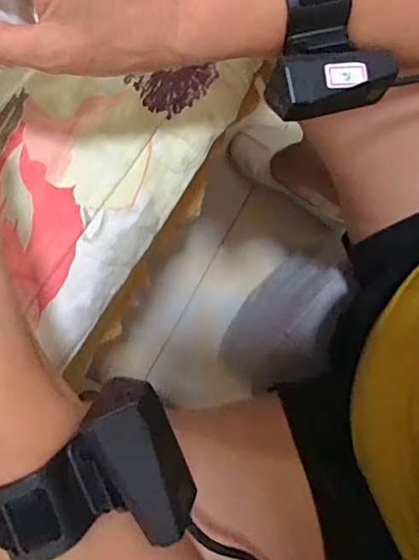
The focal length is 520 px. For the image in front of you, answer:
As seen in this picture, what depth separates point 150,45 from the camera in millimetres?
262

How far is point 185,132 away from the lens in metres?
0.385

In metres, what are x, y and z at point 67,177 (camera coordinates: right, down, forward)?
(-0.104, -0.074, 0.365)

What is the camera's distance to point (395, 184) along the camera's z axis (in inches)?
16.98

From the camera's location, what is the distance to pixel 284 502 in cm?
40.2

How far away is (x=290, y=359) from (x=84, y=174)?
0.310m

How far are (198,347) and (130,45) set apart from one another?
63.4 cm

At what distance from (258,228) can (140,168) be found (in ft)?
1.684

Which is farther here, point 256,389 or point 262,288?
point 262,288

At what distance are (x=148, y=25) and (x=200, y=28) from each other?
3.1cm

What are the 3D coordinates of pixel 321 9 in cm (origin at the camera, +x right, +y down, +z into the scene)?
(6.4, -15.2, 28.2)

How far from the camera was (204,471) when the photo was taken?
0.374m

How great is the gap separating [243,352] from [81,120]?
0.396m

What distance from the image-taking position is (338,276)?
615 mm

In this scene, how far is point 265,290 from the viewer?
2.531 ft

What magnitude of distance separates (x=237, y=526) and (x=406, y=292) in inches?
8.05

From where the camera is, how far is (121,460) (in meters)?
0.254

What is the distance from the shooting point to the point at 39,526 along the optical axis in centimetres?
24.7

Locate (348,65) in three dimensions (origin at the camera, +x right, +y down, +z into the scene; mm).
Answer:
(77, -120, 287)
